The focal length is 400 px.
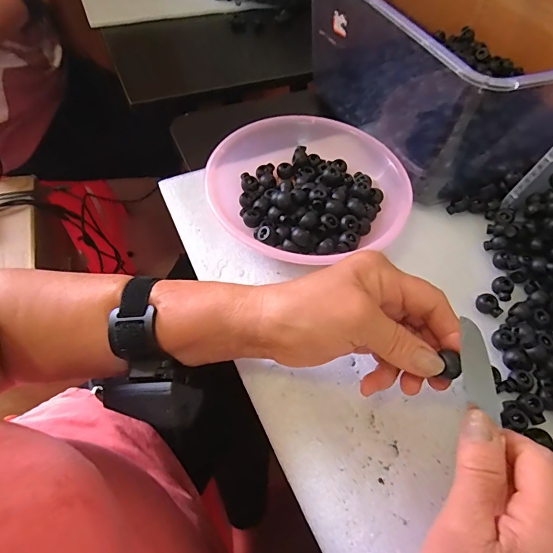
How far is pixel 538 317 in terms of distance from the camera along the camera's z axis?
13.37 inches

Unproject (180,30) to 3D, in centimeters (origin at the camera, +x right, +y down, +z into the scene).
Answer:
(-15.2, -39.0, 63.1)

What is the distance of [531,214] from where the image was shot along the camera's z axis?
0.386 metres

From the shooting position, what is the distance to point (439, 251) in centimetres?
38.3

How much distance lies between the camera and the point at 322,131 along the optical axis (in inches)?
17.13

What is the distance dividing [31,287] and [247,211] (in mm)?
190

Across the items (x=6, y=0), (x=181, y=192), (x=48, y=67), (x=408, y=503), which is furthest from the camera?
(x=48, y=67)

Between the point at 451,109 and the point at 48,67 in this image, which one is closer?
the point at 451,109

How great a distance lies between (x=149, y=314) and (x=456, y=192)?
12.77 inches

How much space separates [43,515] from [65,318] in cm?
12.8

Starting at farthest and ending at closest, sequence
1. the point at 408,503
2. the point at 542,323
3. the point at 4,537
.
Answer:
1. the point at 542,323
2. the point at 408,503
3. the point at 4,537

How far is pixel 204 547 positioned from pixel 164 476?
7.9cm

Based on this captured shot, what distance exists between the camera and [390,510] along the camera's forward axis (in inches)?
10.28

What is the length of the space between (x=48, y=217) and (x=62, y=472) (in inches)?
25.83

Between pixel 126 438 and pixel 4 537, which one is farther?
pixel 126 438

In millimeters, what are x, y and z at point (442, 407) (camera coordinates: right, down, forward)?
(125, 98, 300)

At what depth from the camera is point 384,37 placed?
55.1 centimetres

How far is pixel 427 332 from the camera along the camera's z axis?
0.274 meters

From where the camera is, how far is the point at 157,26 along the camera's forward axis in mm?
621

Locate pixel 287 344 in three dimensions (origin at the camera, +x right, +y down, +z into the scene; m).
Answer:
(0.007, 0.042, 0.247)

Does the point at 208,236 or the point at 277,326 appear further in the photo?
the point at 208,236

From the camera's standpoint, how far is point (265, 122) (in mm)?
419

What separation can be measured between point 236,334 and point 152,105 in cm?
66.2
